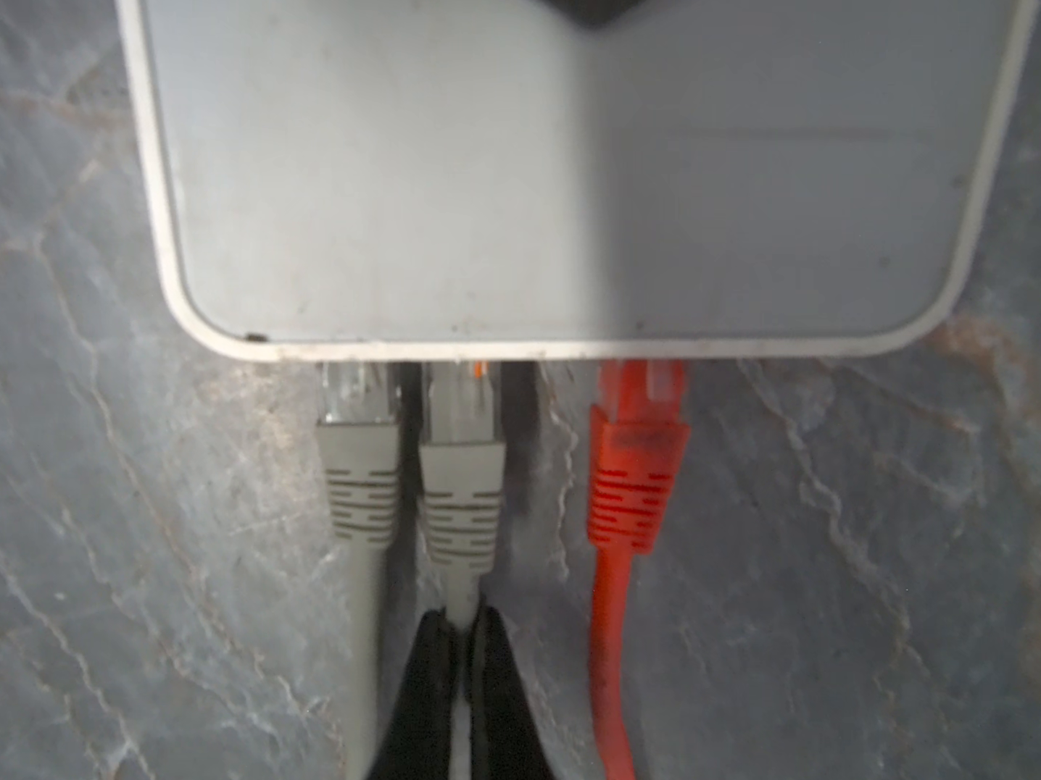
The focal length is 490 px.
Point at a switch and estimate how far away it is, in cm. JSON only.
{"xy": [542, 167], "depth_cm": 6.1}
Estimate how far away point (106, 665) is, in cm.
10.5
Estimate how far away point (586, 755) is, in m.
0.113
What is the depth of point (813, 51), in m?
0.058
